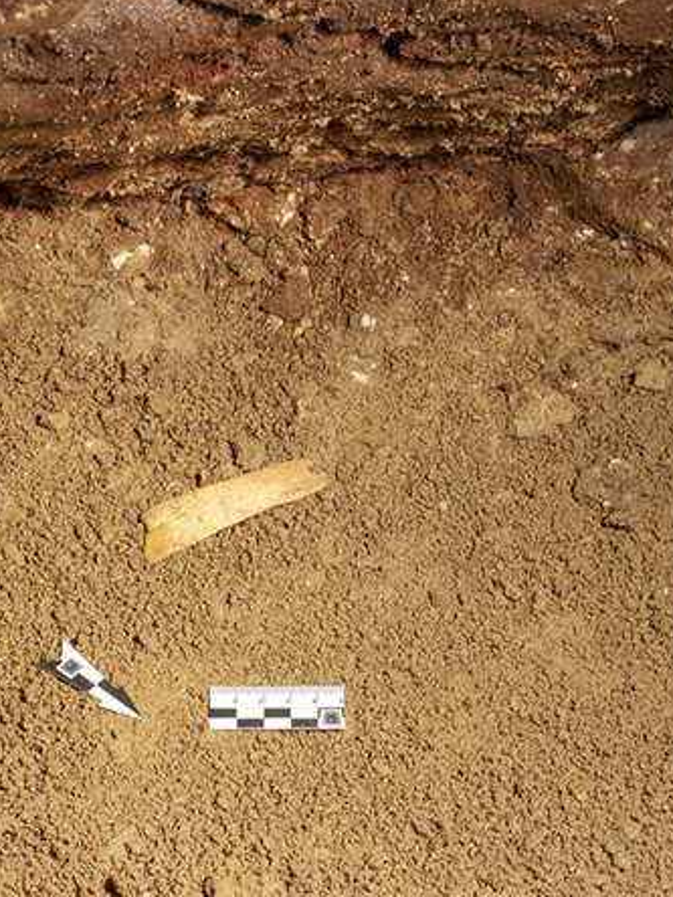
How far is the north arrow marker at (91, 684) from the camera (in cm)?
225.6
